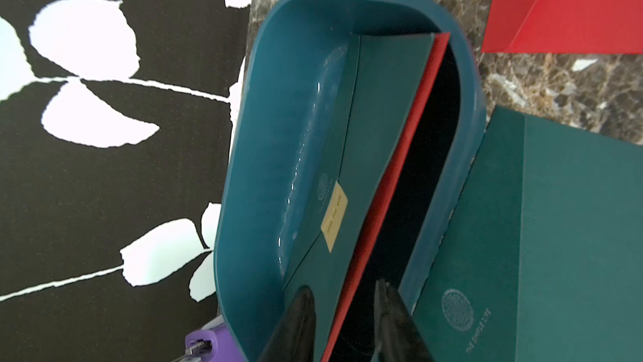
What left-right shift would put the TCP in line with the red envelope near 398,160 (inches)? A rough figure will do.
right 1
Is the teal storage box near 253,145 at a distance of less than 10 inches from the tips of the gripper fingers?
yes
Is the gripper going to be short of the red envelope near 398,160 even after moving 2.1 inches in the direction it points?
no
